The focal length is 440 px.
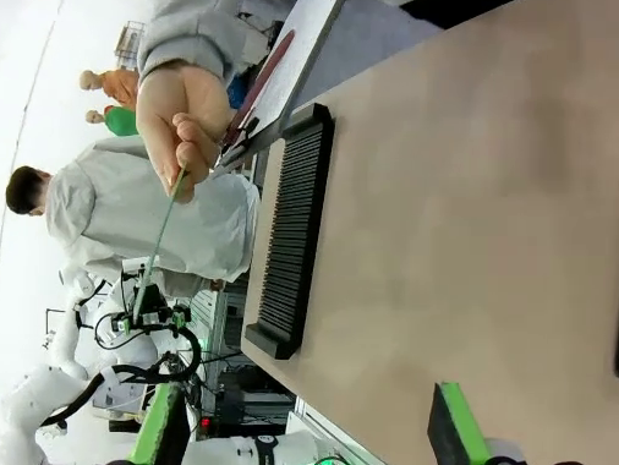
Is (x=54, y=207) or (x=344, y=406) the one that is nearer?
(x=344, y=406)

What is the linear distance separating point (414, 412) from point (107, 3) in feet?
20.250

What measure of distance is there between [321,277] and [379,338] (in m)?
0.211

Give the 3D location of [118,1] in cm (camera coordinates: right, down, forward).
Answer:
(-251.1, -313.9, 497.3)

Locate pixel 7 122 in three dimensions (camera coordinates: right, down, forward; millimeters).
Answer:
(-3634, -1404, 4376)

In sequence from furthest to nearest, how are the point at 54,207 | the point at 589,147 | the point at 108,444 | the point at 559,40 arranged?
the point at 108,444 > the point at 54,207 > the point at 559,40 > the point at 589,147

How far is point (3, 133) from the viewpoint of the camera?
4.350m

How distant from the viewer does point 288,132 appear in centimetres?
93.8

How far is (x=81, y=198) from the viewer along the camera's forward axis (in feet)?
4.293

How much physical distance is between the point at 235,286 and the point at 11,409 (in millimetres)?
1278

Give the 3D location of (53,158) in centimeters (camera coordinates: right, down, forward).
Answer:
(-309.6, -95.0, 469.5)

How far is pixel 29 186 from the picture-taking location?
1360 mm

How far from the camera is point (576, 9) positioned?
1.198 ft

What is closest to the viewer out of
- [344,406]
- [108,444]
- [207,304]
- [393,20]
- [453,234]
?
[453,234]

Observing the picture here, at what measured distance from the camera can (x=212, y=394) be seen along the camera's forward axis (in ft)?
6.493

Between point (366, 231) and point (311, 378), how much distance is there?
0.911ft

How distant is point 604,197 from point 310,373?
1.851ft

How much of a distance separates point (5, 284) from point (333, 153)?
17.124ft

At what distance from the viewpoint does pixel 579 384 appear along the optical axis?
0.317 m

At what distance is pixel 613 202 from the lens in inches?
12.63

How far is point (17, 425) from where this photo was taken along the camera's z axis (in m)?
0.689

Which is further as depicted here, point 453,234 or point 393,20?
point 393,20

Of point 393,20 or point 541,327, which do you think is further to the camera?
point 393,20
